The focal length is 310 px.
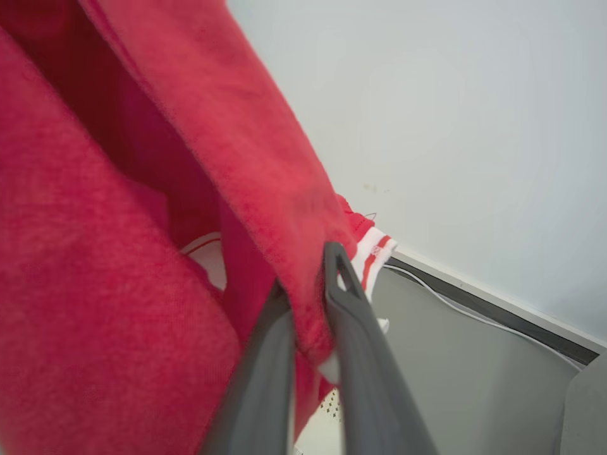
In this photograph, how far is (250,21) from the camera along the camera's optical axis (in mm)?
628

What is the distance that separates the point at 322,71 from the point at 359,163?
0.188m

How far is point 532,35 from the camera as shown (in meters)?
0.371

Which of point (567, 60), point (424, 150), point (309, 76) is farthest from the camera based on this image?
point (309, 76)

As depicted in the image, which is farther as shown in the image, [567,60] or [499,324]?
[499,324]

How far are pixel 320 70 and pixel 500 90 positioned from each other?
0.308 m

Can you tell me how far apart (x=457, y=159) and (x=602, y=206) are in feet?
0.646

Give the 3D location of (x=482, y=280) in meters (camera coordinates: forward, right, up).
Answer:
(0.560, 0.323, -0.095)

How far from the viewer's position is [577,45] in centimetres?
34.8

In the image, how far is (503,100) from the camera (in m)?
0.423

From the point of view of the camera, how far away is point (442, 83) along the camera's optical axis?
46.3 centimetres

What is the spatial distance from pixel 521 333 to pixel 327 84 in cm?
58.0

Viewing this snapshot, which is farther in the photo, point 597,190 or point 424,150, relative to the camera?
point 424,150

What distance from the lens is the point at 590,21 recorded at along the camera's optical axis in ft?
1.084

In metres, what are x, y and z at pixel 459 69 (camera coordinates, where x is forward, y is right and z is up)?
(0.439, 0.224, 0.227)

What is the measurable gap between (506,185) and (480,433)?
38.7 cm

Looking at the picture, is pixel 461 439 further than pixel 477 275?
No

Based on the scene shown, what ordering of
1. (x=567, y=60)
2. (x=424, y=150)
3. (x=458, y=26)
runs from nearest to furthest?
1. (x=567, y=60)
2. (x=458, y=26)
3. (x=424, y=150)

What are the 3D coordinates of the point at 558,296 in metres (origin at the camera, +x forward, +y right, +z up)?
(0.486, 0.406, -0.110)

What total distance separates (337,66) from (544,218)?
418mm

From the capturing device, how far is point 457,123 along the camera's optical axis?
0.474 meters

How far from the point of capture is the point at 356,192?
0.659m

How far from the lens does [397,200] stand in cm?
60.5
